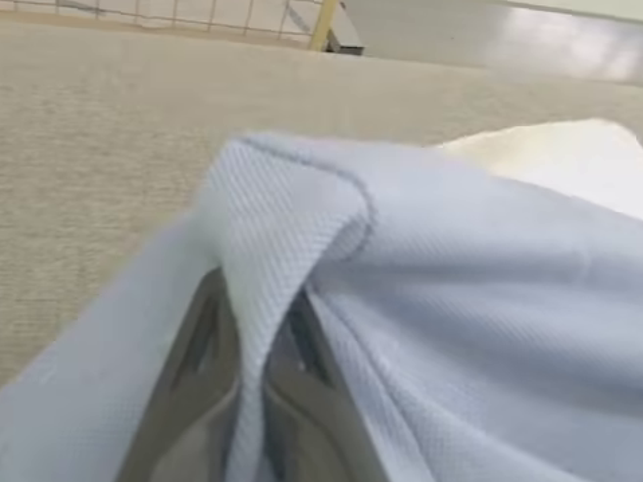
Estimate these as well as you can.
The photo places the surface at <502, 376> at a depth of 5.0 in.
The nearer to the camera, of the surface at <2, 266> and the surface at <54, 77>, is the surface at <2, 266>.
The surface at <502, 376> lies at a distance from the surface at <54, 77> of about 9.3 in.
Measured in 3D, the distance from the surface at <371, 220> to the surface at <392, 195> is 0.3 in.
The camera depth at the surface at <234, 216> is 4.1 in.
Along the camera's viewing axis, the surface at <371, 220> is 4.3 in out.
